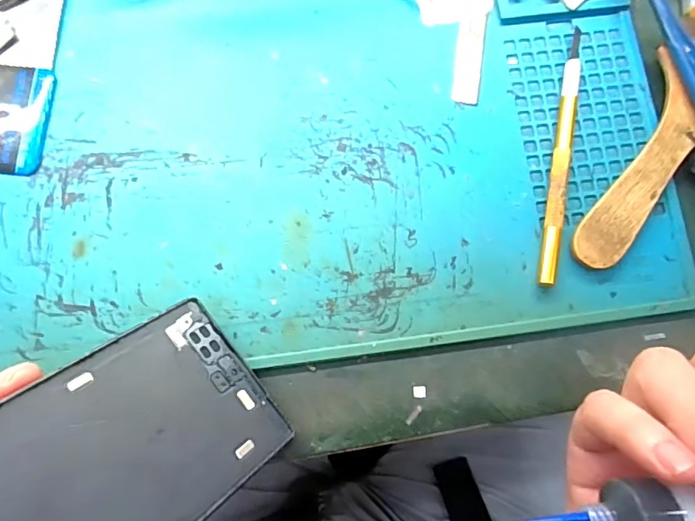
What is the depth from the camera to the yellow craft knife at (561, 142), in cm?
24.7
